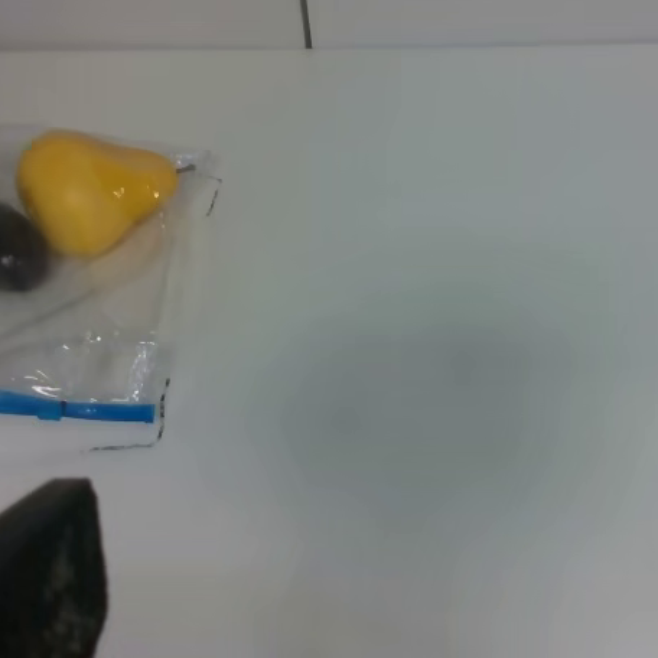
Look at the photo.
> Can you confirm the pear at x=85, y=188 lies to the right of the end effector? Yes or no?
no
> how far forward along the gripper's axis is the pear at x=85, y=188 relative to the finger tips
Roughly 35.6cm.
